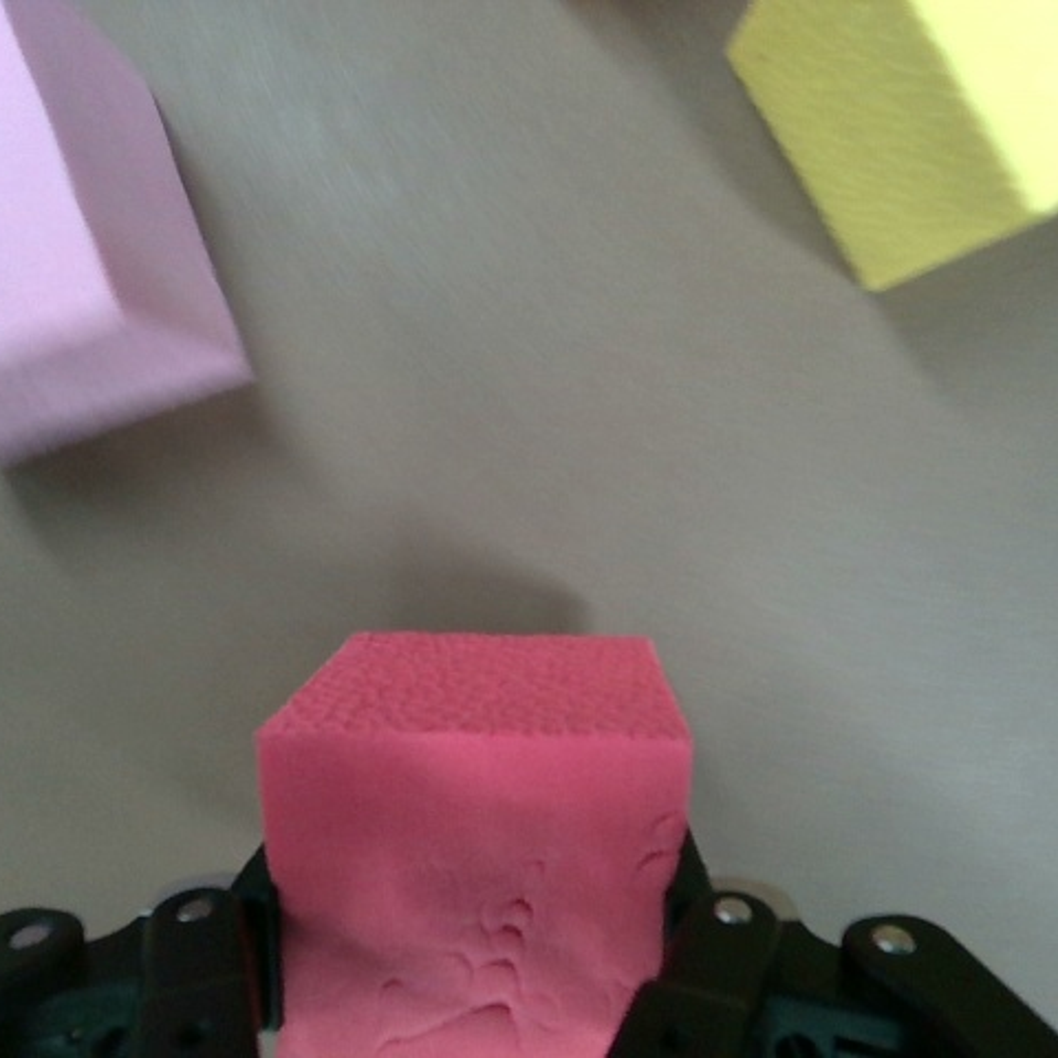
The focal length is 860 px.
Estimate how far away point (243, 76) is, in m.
0.179
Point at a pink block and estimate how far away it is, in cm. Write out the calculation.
Position in the image: (477, 794)
Edge pixels: (267, 845), (679, 845)
Span in pixels = 679 - 267 = 412 px
True span ≈ 5.7 cm
Depth = focal length * true span / span in pixels = 860 * 5.7 / 412 = 11.9 cm
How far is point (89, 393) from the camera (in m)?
0.166
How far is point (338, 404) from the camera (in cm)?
18.6
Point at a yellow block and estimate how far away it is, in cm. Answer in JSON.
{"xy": [937, 122], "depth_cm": 13.8}
